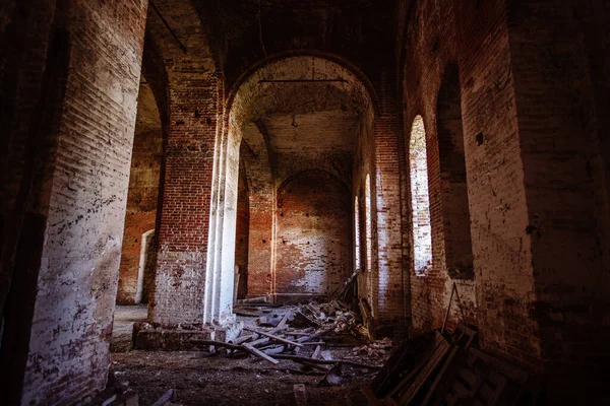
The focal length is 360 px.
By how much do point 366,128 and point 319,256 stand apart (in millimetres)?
7794

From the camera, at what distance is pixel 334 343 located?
755 centimetres

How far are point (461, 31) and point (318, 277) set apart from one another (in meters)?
12.9

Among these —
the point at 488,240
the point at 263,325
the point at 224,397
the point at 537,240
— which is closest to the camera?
the point at 537,240

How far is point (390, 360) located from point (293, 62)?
670cm

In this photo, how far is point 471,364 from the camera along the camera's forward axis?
3.49m

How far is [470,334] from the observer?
3881 millimetres

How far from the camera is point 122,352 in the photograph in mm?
6449

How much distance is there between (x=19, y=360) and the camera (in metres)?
2.55

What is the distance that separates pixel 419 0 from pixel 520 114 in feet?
14.6

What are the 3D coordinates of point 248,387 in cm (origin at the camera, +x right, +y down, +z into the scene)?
(-75, 245, 478)

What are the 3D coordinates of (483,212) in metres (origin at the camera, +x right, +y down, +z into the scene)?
(1.87, 0.10, 3.76)

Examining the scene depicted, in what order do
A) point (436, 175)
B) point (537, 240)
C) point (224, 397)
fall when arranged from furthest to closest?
point (436, 175), point (224, 397), point (537, 240)

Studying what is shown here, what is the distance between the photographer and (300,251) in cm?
1622

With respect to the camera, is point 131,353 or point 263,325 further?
point 263,325

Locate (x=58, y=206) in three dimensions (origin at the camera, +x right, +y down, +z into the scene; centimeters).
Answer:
(-196, 3, 286)

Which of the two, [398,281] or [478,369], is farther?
[398,281]

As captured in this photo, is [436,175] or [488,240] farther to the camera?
[436,175]

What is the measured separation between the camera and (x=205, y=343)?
256 inches

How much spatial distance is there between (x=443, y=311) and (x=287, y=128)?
9.46 meters

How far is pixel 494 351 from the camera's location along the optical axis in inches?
135

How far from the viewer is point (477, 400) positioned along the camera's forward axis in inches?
117

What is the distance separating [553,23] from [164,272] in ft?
23.1
